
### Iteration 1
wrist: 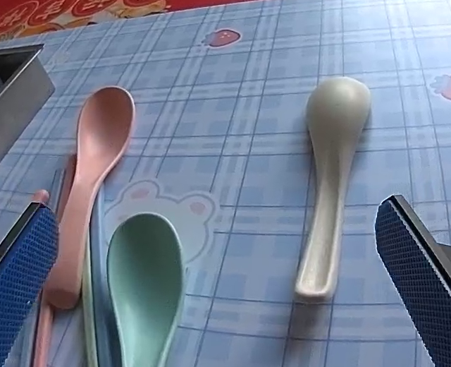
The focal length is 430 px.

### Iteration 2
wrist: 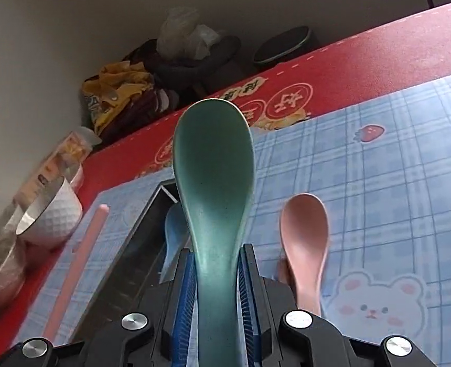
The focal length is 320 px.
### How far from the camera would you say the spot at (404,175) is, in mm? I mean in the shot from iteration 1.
Looks like 202 mm.

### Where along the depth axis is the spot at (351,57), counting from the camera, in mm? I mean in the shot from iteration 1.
Around 270 mm.

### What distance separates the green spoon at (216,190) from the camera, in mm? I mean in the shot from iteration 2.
135 mm, roughly.

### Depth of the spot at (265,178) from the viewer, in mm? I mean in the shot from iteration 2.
It's about 325 mm away.

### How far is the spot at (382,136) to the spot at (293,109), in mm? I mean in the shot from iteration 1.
About 58 mm apart.

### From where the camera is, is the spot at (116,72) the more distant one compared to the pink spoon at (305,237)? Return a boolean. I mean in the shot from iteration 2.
True

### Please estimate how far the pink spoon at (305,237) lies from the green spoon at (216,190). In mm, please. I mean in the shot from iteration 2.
~114 mm

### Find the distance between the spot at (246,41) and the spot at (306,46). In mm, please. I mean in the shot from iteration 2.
305 mm

